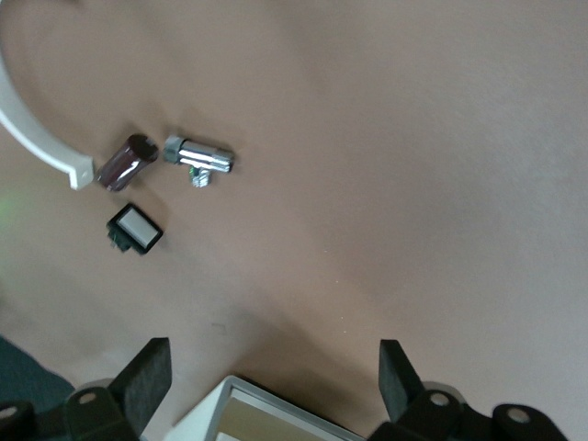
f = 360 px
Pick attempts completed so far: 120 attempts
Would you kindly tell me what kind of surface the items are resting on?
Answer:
A plain, beige-brown flat surface.
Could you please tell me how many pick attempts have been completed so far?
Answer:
120 attempts
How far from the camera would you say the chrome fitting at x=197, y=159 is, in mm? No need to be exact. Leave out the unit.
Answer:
304
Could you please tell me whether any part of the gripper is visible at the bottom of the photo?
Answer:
Yes, its black fingers are visible.
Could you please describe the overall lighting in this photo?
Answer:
The lighting is soft and rather dim, with gentle shadows across the scene.
